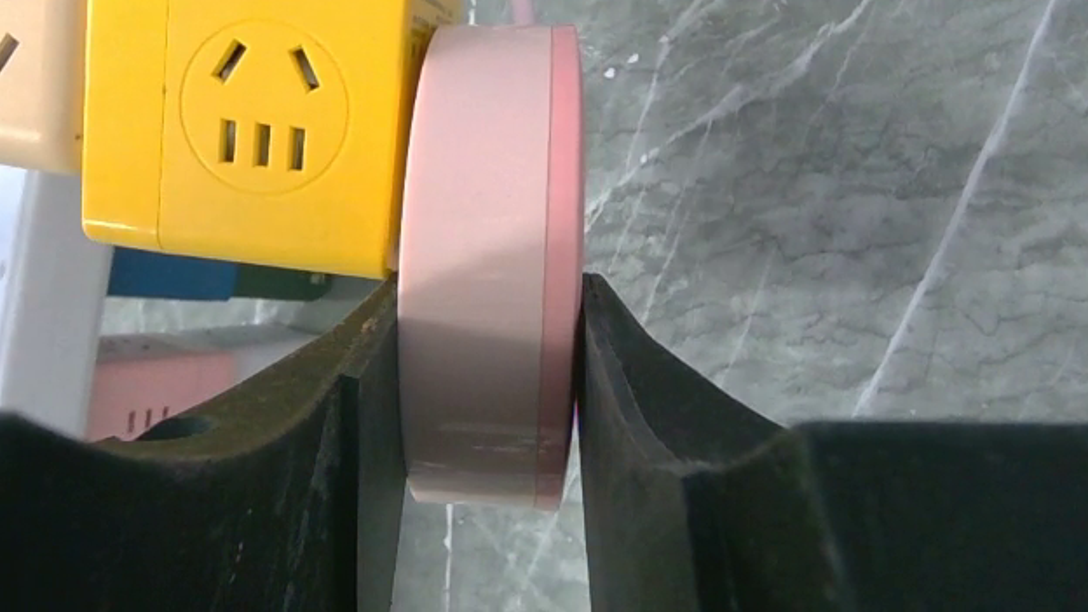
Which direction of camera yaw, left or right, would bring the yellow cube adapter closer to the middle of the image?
Left.
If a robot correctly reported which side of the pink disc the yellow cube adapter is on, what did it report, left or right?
Left.
